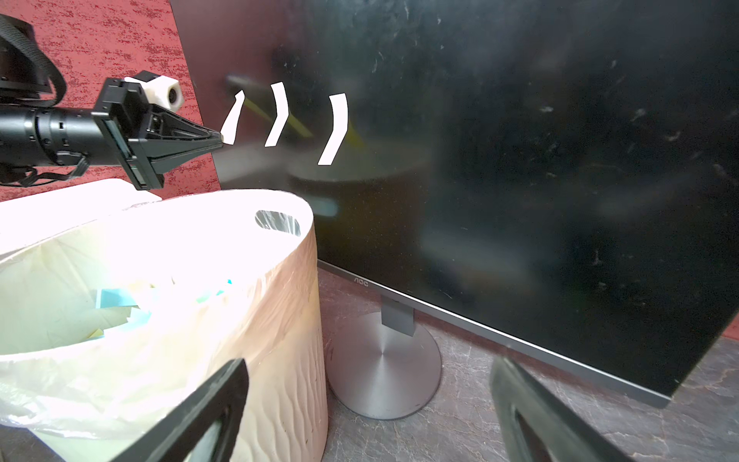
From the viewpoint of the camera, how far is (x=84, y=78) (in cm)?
52.5

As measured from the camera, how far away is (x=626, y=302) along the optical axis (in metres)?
0.206

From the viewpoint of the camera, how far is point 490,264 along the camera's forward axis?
0.834 feet

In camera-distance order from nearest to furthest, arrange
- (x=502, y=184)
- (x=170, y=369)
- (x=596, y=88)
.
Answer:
(x=170, y=369) → (x=596, y=88) → (x=502, y=184)

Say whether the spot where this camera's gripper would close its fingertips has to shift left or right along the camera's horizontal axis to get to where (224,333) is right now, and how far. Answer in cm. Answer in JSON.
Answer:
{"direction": "left", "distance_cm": 8.8}

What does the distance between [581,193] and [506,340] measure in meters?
0.159

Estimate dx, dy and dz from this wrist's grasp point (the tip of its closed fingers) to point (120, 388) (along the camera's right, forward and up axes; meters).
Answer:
(-0.133, 0.045, -0.031)

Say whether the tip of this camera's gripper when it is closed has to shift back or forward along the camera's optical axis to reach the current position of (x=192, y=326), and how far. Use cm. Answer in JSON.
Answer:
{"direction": "forward", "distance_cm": 5.4}

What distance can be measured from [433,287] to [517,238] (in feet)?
0.347

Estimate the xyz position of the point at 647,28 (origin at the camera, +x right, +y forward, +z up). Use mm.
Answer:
(164, 150, 107)

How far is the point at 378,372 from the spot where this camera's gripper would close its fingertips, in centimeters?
37.2

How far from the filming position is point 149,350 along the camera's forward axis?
140 millimetres

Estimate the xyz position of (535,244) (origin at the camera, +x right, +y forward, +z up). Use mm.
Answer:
(148, 225, -14)

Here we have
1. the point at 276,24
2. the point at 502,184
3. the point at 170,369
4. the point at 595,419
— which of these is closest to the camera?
the point at 170,369

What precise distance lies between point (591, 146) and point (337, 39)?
0.229 metres

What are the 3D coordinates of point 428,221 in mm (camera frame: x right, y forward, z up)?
(66, 272, 5)

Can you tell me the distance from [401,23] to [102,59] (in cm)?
68.7

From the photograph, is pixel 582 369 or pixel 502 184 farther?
pixel 582 369

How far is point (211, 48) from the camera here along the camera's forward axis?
1.146 ft

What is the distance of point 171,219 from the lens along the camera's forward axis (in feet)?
1.118

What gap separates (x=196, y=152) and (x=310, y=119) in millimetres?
143

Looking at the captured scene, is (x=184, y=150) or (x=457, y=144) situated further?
(x=184, y=150)

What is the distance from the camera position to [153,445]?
0.195 ft

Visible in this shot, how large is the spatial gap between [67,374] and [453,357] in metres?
0.465

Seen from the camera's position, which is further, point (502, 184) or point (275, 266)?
point (502, 184)

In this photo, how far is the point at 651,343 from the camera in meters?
0.207

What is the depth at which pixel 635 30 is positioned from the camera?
153 mm
